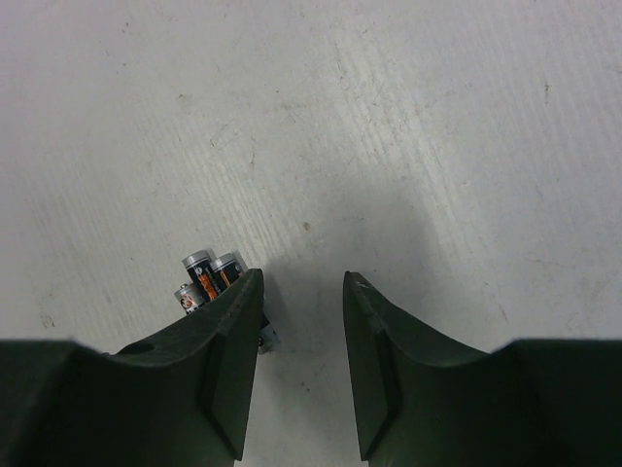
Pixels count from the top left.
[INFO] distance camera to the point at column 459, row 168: 5.6 in
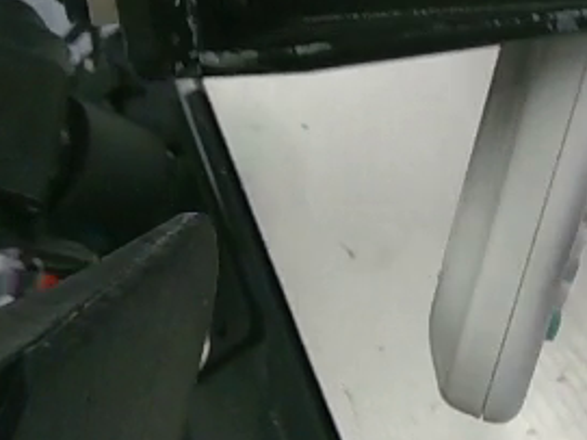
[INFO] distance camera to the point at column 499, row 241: 5.3 in
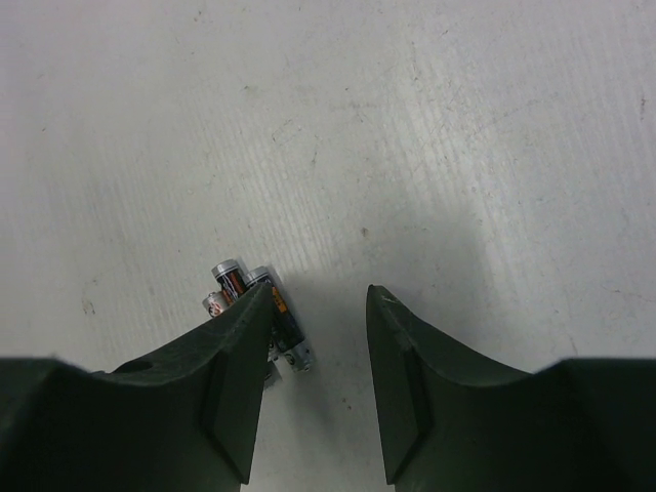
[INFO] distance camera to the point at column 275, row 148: 6.2 in
